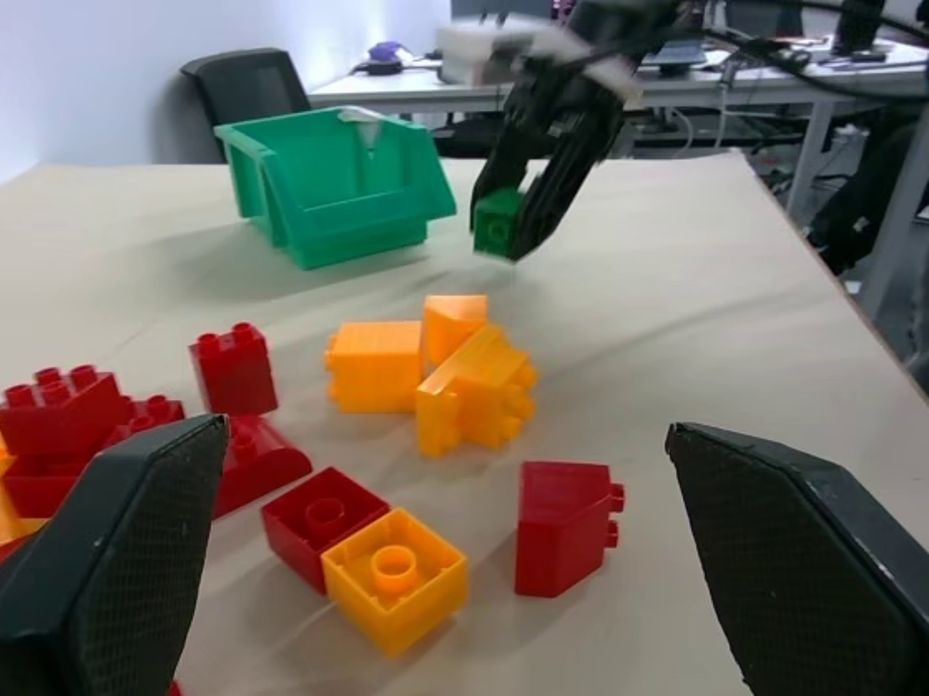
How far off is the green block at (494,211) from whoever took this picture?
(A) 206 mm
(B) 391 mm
B
